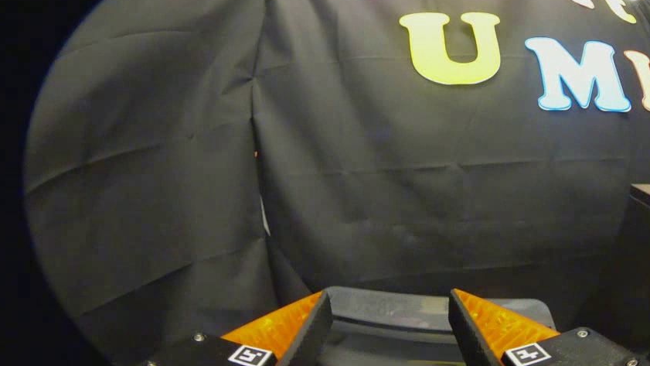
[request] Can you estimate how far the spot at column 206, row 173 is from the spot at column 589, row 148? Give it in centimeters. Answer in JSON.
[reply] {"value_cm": 109.6}
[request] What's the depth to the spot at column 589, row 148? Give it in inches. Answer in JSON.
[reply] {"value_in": 16.9}
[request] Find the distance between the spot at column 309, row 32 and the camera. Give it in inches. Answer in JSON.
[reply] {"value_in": 26.6}
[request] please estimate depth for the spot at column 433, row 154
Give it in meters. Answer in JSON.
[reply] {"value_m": 0.663}
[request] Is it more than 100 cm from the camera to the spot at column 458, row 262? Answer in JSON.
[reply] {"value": false}
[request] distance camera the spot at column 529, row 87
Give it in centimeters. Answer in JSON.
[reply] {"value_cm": 50.8}
